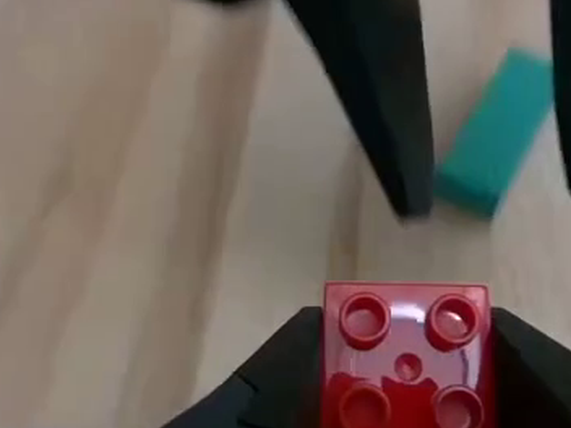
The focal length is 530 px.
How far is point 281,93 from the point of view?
22.5 centimetres

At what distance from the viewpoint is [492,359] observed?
87 millimetres

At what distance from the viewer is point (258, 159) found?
20.7 cm

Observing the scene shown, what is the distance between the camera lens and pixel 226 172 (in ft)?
0.676

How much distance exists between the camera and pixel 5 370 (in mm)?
175

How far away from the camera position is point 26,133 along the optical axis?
23.3cm

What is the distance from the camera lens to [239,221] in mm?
193

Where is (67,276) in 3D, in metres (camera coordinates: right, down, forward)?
(-0.074, 0.022, 0.191)

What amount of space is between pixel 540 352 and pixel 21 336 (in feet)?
0.535

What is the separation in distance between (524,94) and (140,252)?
0.494 feet

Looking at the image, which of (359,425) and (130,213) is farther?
(130,213)

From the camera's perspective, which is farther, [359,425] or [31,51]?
[31,51]

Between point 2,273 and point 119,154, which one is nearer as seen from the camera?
point 2,273

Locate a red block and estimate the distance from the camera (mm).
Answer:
(406,368), 92 mm

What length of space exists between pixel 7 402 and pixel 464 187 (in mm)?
159

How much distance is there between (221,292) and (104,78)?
0.122 m

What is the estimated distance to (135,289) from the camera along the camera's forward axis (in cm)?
18.4

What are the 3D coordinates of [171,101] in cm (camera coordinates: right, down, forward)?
(-4.7, -4.7, 23.1)
